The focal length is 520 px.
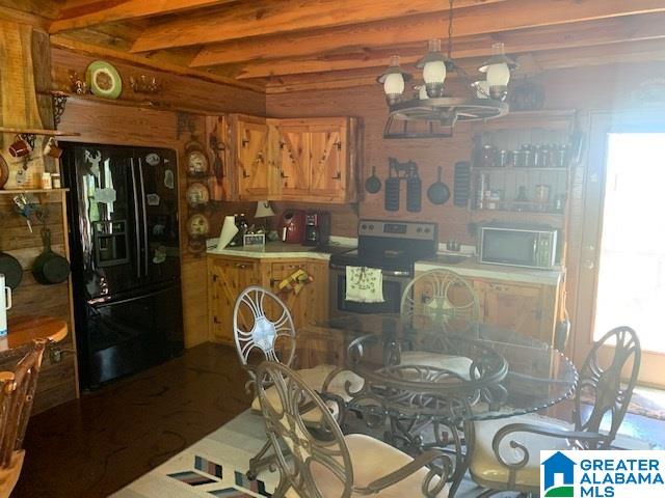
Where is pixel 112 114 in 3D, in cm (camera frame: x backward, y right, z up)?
(-372, -158, 97)

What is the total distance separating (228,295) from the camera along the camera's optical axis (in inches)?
180

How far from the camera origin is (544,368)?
7.90ft

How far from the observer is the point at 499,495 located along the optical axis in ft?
8.15

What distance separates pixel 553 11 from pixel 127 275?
3.20 metres

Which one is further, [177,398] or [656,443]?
[177,398]

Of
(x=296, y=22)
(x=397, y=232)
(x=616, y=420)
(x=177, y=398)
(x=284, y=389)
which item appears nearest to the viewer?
(x=284, y=389)

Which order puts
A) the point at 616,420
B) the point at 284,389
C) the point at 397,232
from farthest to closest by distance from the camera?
the point at 397,232, the point at 616,420, the point at 284,389

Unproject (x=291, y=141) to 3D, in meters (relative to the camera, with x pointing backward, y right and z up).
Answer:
(-4.73, -0.38, 0.98)

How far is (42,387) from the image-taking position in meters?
3.33

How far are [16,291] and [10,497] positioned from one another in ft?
4.03

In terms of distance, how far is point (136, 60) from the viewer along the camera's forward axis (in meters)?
3.82

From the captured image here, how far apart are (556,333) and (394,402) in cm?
215

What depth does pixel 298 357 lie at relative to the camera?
273cm

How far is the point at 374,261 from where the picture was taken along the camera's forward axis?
4.13m

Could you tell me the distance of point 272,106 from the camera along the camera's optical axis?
517 cm

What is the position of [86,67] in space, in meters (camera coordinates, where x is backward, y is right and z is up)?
(-3.54, -1.69, 1.24)

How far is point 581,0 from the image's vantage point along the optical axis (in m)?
2.66

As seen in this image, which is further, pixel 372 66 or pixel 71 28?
pixel 372 66

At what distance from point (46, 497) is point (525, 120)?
374 centimetres

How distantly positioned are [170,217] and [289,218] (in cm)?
123

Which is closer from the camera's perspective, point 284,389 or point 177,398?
point 284,389

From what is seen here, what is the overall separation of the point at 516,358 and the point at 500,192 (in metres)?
1.86
